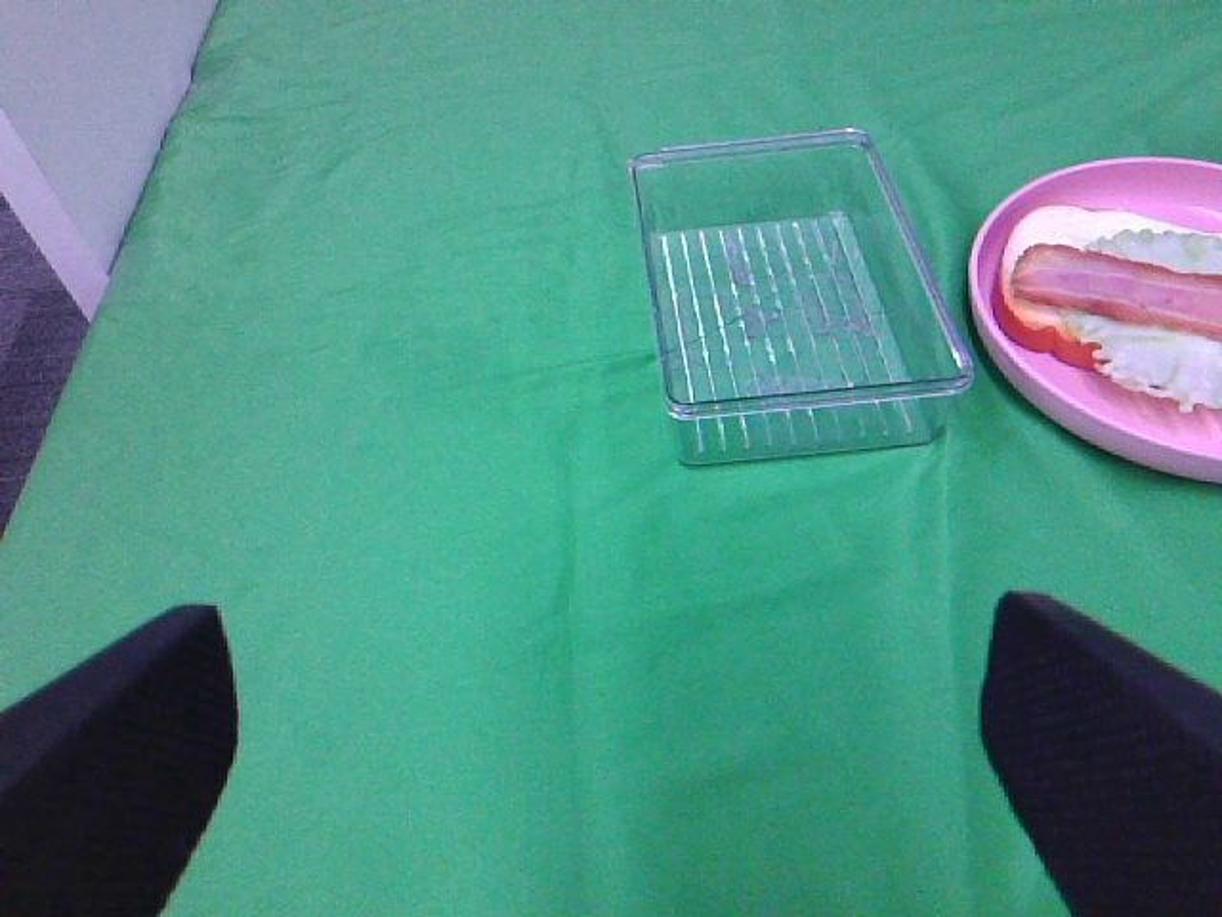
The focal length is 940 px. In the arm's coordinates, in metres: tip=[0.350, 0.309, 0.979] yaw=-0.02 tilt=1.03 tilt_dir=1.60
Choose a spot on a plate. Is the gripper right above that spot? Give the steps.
Plate: pixel (1041, 383)
Where the gripper would land: below the image
Gap right in the image ≈ 0.184 m
Gap up in the image ≈ 0.228 m
Image right, in the arm's axes = (cos(yaw), sin(yaw)) = (cos(-0.02), sin(-0.02)) = (1.000, -0.020)
Image up, in the arm's axes = (-sin(yaw), cos(yaw)) = (0.020, 1.000)
Move = gap right × image right + gap up × image up = 0.184 × (1.000, -0.020) + 0.228 × (0.020, 1.000) = (0.189, 0.224) m
Target = tip + move = (0.350, 0.309) + (0.189, 0.224) = (0.539, 0.533) m
Length of the move = √(0.189² + 0.224²) = 0.293 m
Lined up (within 0.02 m)? 0.293 ≥ 0.02, so no
